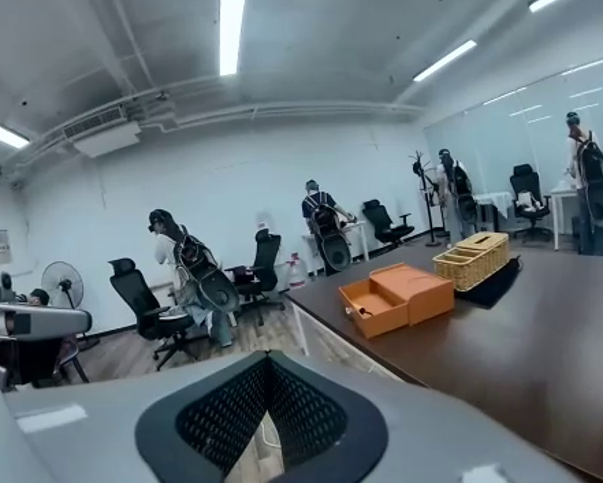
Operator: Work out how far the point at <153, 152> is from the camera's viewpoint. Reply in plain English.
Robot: The image puts the point at <153, 152> at a depth of 2.61 m.
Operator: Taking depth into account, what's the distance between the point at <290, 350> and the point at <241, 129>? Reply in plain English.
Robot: The 3D distance between the point at <290, 350> and the point at <241, 129> comes to 3.26 m.
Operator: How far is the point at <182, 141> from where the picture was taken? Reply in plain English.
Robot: The image puts the point at <182, 141> at a depth of 2.76 m.
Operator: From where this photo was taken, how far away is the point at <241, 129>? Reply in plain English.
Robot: The image puts the point at <241, 129> at a depth of 3.07 m.
